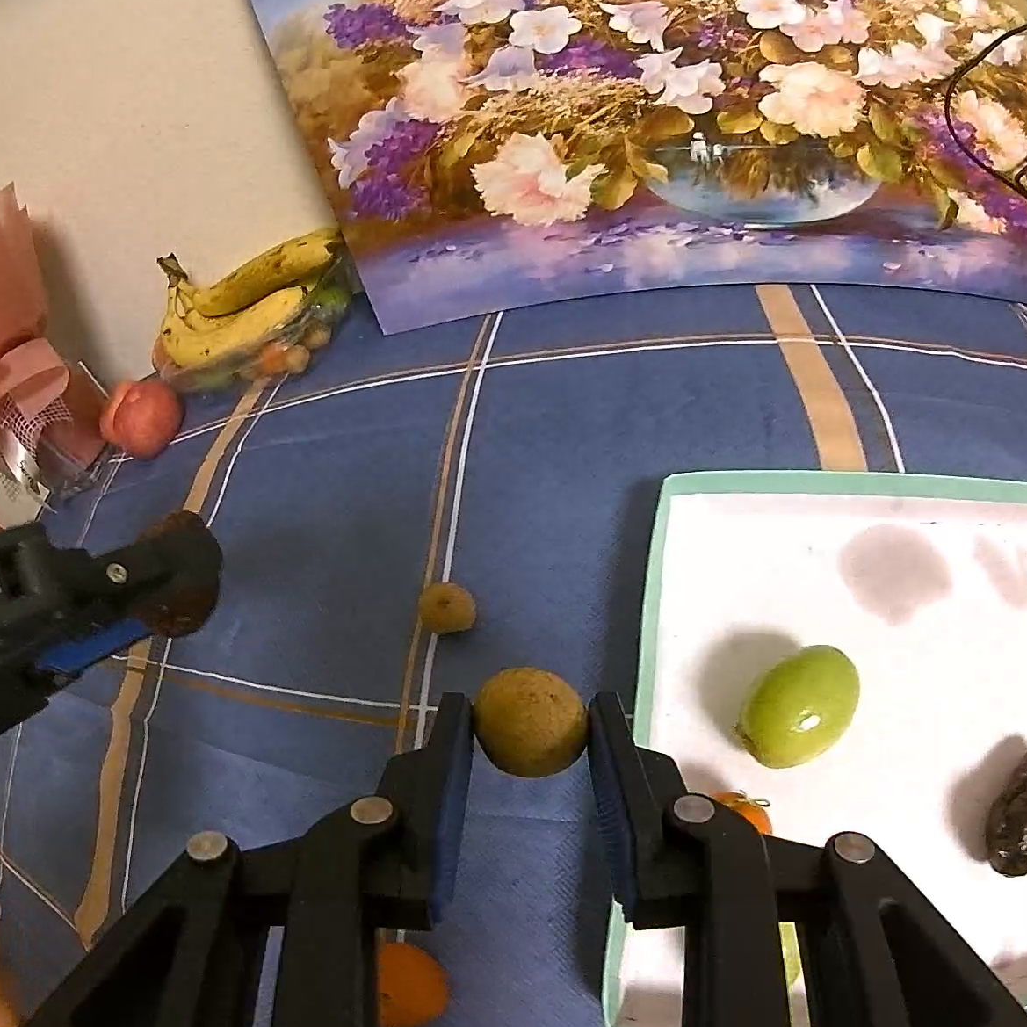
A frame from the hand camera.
Q: Direction check: does moving the white tray at [921, 529] to the orange at [407, 986] mean going left or right in the image?
A: Left
Q: Direction check: does moving the white tray at [921, 529] to the round yellow-brown fruit at [528, 719] mean going left or right in the image?
A: Left
Q: To put the orange at [407, 986] at the round yellow-brown fruit at [528, 719], which way in the frame must it move? Answer with up or down.
A: Up
Q: Which direction on screen, down or up, brings the orange at [407, 986] to the white tray at [921, 529]?
A: Up
Q: Which vertical direction in the frame gets the green fruit at [799, 705] over to the orange at [407, 986]?
A: Down
